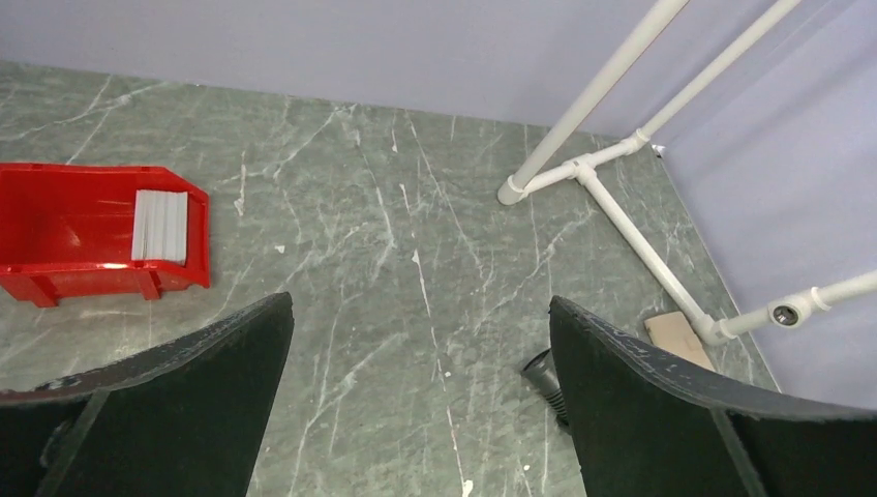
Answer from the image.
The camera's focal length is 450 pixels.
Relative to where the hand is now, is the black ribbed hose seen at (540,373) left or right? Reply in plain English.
To line up with the black ribbed hose seen at (540,373), the gripper must shift right.
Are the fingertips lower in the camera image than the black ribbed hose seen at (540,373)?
No.
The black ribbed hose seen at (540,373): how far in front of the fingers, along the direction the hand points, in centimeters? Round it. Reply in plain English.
Only counting the approach direction, the black ribbed hose seen at (540,373) is forward of the fingertip plane by 15 centimeters.
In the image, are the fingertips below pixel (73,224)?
Yes.
